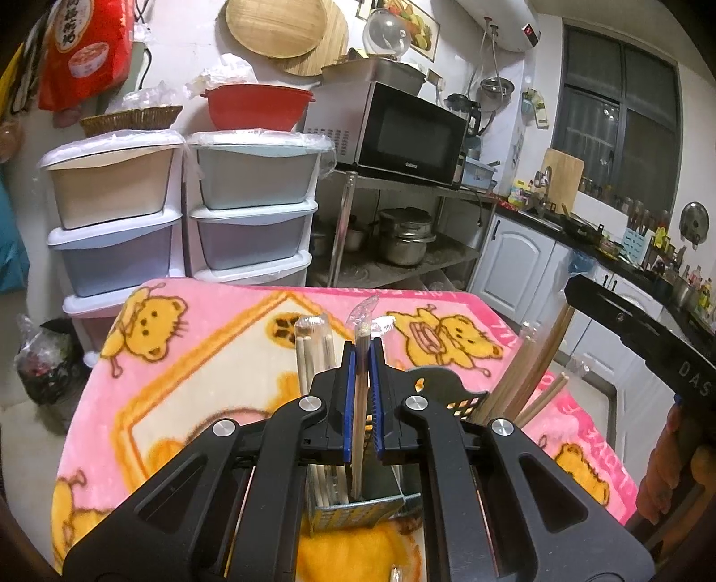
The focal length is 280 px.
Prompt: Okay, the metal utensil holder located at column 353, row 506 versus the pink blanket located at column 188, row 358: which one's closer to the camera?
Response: the metal utensil holder

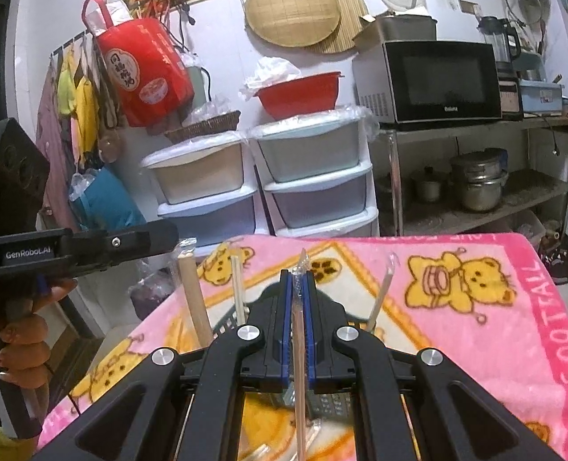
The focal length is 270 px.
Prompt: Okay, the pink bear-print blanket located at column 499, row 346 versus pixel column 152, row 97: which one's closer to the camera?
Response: the pink bear-print blanket located at column 499, row 346

